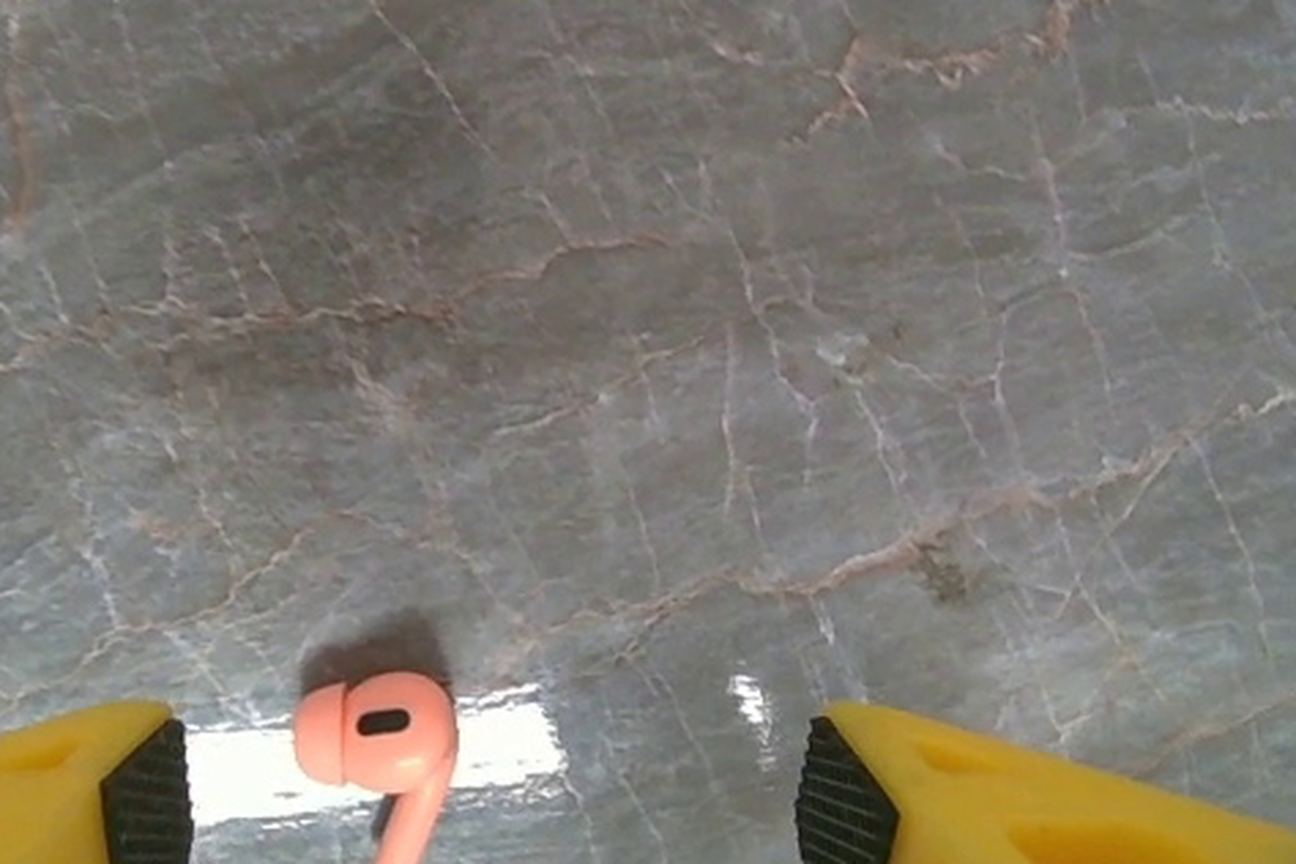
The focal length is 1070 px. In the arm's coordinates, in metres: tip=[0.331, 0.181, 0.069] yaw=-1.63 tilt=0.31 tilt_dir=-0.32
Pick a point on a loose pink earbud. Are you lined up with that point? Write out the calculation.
Loose pink earbud: pixel (381, 750)
Spot straight below the gripper: (461, 545)
Error right in the image ≈ -0.011 m
Error up in the image ≈ -0.023 m
Image right, in the arm's axes = (cos(yaw), sin(yaw)) = (cos(-1.63), sin(-1.63)) = (-0.059, -0.998)
Image up, in the arm's axes = (-sin(yaw), cos(yaw)) = (0.998, -0.059)
Move = error right × image right + error up × image up = -0.011 × (-0.059, -0.998) + (-0.023) × (0.998, -0.059) = (-0.022, 0.012) m
Target = tip + move = (0.331, 0.181) + (-0.022, 0.012) = (0.309, 0.193) m
Distance to move = √((-0.022)² + 0.012²) = 0.025 m
Lined up (within 0.02 m)? 0.025 ≥ 0.02, so no
